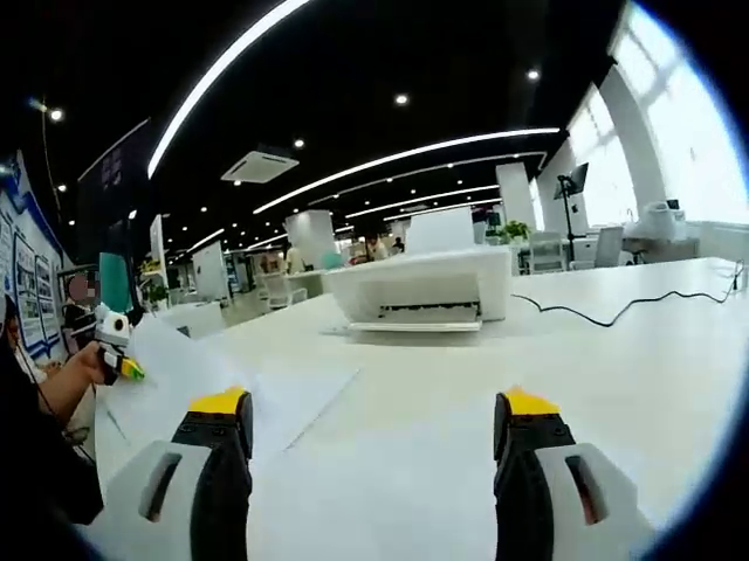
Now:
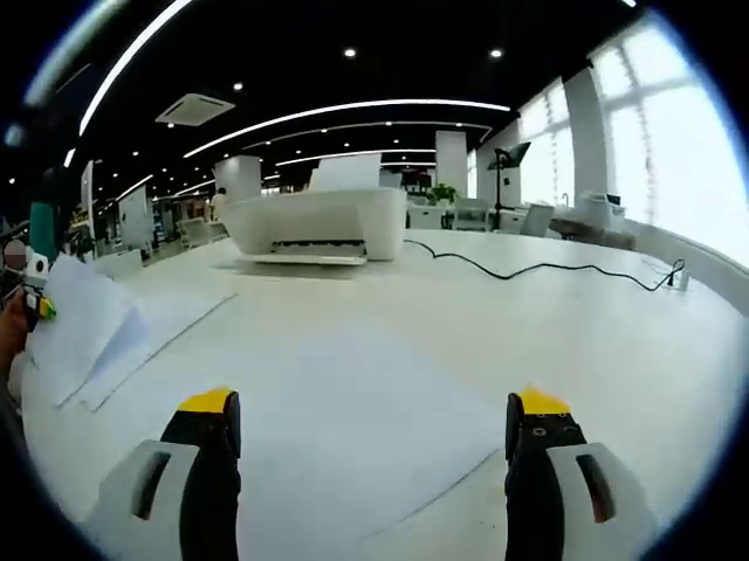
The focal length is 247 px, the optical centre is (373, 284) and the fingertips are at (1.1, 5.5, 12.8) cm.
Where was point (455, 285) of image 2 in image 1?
[570, 341]
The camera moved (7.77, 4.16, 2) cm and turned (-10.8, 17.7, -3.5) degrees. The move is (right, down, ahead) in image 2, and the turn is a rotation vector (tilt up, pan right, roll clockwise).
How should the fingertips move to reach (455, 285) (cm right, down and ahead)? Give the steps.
Match in image 1: (570, 341)
Lens distortion: too large to triangulate
Estimated depth ~ 35.6 cm
Right of the camera ~ 12.4 cm
Down from the camera ~ 0.2 cm
From the fingertips = (right, down, depth) - fingertips = (12.4, 0.2, 35.6) - (1.1, 5.5, 12.8) = (11.3, -5.3, 22.8) cm
Is that point where the fingertips would close? no
